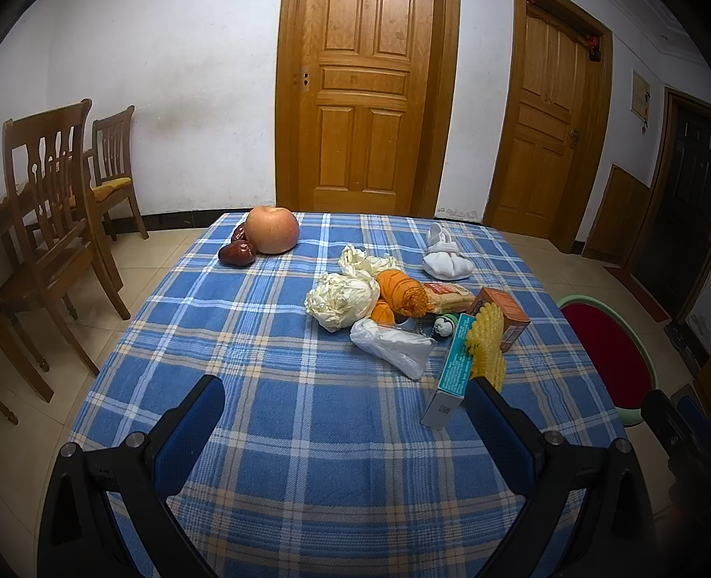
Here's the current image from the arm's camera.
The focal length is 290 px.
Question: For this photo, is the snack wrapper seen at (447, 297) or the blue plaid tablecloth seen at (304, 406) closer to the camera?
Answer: The blue plaid tablecloth is closer.

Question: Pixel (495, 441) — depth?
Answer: 7.8 cm, roughly.

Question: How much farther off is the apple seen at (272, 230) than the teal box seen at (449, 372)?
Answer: My estimate is 16.8 cm.

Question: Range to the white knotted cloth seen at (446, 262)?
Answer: 35.1 cm or so.

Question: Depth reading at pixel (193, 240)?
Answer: It's 154.8 cm away.

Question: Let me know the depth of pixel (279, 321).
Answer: The camera is 27.9 cm from pixel (279, 321).

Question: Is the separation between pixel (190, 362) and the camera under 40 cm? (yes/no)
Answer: Yes

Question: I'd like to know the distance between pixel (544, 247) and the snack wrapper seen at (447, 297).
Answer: ~215.8 cm

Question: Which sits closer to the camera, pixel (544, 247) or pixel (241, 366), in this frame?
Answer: Pixel (241, 366) is closer to the camera.

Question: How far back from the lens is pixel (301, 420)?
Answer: Its depth is about 19.4 cm.

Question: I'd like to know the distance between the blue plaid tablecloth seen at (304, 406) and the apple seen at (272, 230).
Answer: Best guess: 23.2 cm.

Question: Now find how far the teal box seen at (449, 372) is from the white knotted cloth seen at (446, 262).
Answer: I get 19.7 cm.

